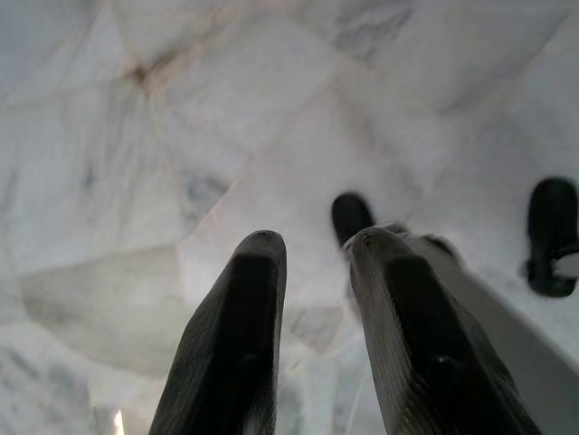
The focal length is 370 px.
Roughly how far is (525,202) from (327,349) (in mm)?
436

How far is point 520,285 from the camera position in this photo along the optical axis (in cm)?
63.7

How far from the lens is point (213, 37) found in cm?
65.9

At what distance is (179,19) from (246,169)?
297 mm

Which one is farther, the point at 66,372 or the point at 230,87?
the point at 66,372

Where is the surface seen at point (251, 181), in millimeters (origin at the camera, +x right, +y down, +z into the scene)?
(-77, -67, 677)

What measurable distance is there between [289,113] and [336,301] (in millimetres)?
353

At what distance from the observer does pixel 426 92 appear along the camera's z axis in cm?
62.9

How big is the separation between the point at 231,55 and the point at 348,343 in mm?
568

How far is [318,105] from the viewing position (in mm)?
651

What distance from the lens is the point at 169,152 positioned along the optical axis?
2.260 ft

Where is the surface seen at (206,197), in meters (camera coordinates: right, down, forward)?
(-0.164, -0.039, 0.689)

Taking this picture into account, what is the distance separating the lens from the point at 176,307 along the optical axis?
2.375ft

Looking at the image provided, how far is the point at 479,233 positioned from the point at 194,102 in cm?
56.2

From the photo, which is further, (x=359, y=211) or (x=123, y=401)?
(x=123, y=401)

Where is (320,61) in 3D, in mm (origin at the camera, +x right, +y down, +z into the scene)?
(47, -276, 644)

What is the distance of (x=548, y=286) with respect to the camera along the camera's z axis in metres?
0.625

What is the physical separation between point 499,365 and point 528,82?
0.701m

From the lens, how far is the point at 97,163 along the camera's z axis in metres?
0.712

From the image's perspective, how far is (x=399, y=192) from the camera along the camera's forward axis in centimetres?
65.1
